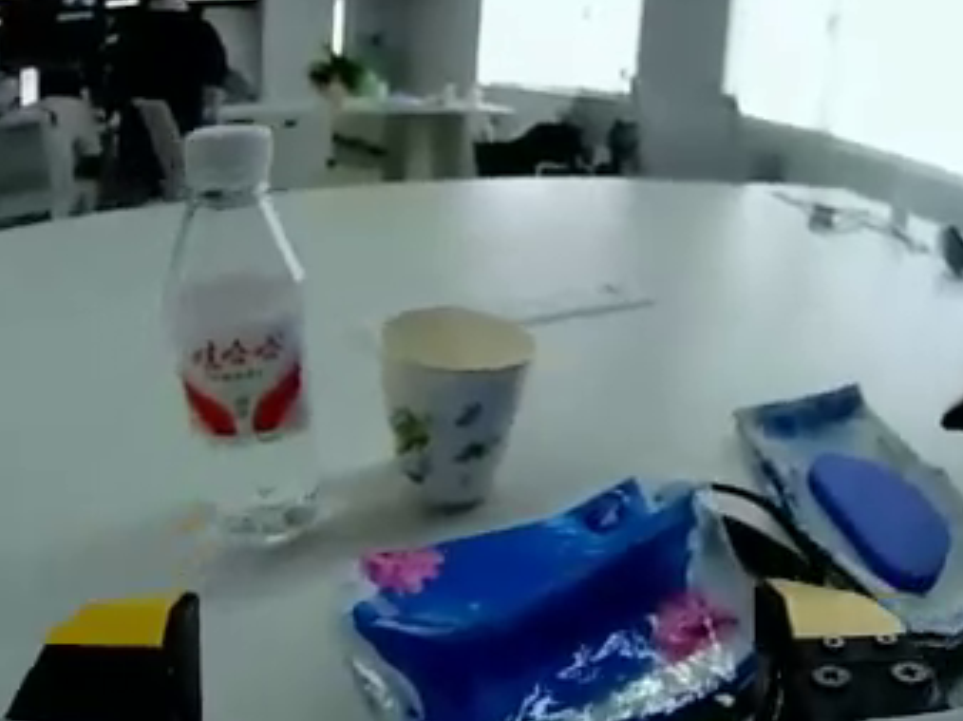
In terms of width, is the paper cup larger than 3 cm?
Answer:
yes
Going by the image alone, is the paper cup on the right or the left of the blue tissue pack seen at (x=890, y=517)?
Answer:
left
In terms of the image's left and right, which way does the blue tissue pack go to reach the blue flowered packet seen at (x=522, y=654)?
Answer:
left
